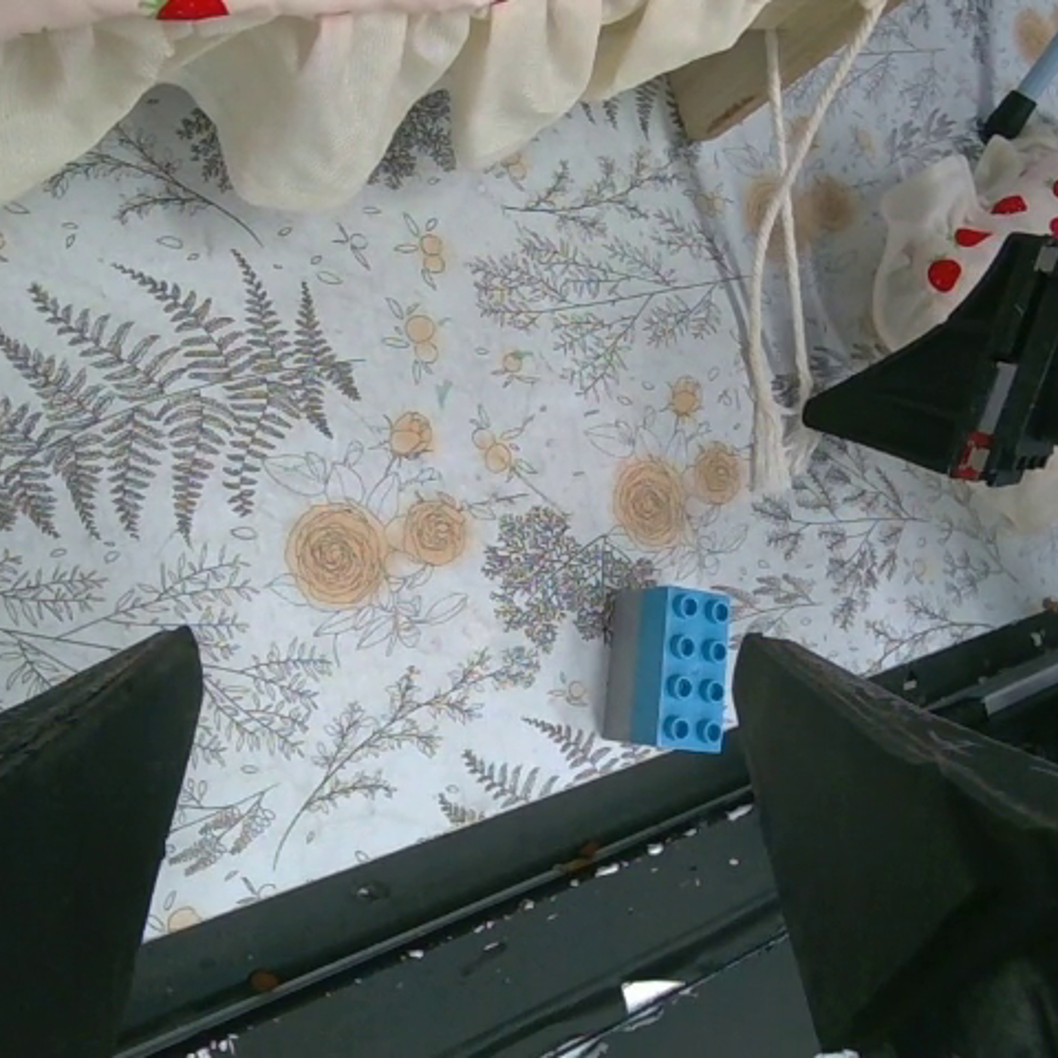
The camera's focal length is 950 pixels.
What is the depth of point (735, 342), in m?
0.457
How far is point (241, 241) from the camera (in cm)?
35.4
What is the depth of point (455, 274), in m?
0.393
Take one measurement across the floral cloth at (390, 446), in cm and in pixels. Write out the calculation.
Actual size: about 27.4 cm
Opposite edges: (388, 153), (394, 847)
Size in pixels = sqrt((394 - 388)^2 + (847 - 153)^2) = 694 px
